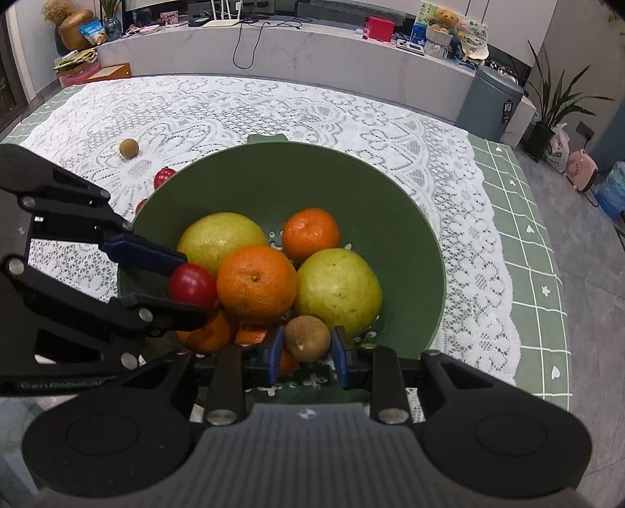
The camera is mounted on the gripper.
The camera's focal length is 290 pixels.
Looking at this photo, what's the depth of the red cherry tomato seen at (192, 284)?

15.9 cm

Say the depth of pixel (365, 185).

21.5 cm

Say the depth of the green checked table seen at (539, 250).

29.6 cm

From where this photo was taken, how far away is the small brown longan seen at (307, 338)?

14.3 cm

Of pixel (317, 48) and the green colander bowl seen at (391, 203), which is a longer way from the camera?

Pixel (317, 48)

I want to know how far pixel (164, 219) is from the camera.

18.8 cm

